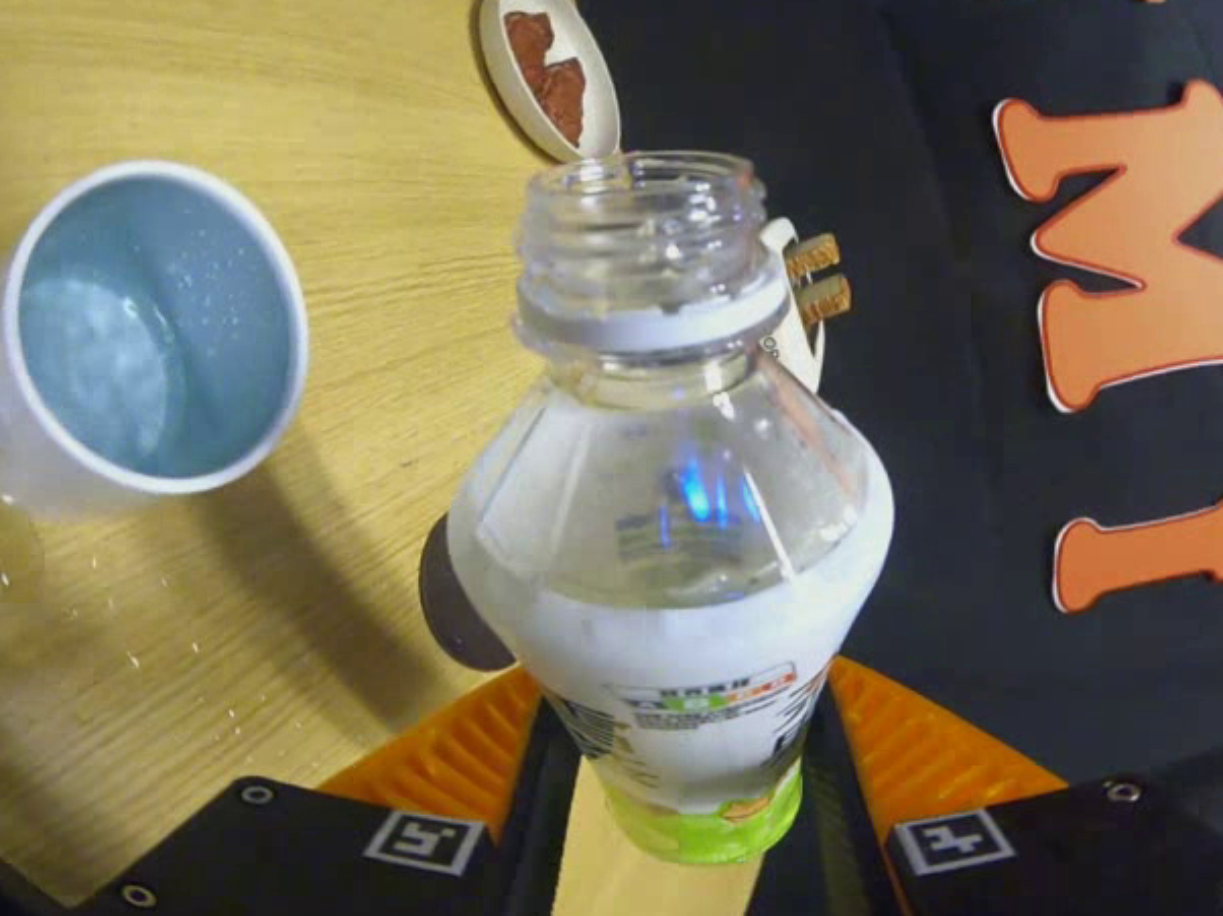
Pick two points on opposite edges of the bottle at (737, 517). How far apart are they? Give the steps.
Physical span ≈ 5.8 cm
Edge pixels: (479, 455), (886, 554)
Span in the image = √((886 − 479)² + (554 − 455)²) = 419 px
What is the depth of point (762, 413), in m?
0.09
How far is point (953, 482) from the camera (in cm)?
67.5
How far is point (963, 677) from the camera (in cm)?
72.7
